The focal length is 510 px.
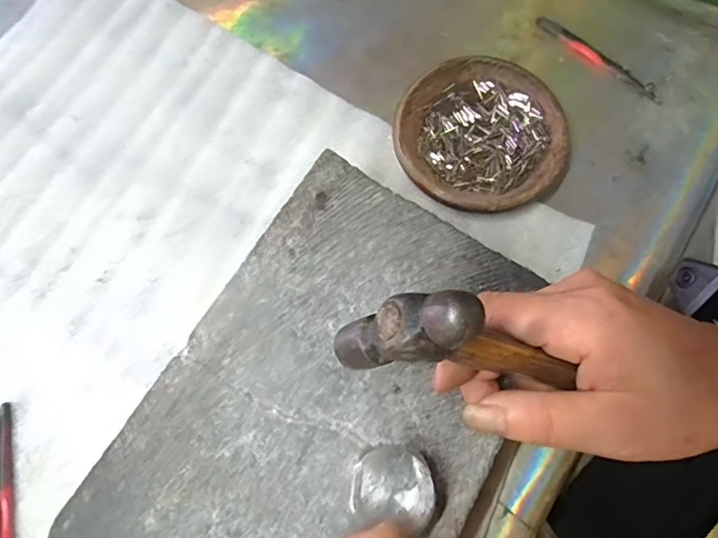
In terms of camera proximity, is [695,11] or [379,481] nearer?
[379,481]

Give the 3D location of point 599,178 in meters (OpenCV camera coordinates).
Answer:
(0.161, -0.060, 0.328)

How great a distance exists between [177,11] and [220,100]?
0.292 feet

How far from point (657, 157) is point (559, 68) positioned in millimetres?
93

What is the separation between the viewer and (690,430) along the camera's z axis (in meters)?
0.178

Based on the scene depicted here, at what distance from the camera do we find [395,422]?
0.235m

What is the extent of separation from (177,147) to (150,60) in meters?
0.076

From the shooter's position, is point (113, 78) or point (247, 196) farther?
point (113, 78)

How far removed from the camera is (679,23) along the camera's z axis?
1.194 feet

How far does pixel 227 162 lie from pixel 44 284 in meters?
0.131

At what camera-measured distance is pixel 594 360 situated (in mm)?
180

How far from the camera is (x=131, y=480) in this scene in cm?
23.4

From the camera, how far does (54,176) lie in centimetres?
34.9

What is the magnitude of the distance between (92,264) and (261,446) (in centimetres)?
17.4

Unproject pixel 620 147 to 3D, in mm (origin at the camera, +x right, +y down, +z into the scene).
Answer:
(178, -82, 330)

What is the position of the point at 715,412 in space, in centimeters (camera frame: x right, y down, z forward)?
(13.0, 5.2, 17.7)

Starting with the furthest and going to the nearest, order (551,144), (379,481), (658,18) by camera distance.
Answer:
(658,18) > (551,144) > (379,481)

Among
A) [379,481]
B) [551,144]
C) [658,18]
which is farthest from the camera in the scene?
[658,18]

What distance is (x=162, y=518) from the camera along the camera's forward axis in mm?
229

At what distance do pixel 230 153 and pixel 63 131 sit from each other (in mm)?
113

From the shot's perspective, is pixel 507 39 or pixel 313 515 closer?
pixel 313 515

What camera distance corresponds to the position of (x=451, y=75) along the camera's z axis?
346 mm

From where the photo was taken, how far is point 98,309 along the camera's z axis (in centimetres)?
32.0
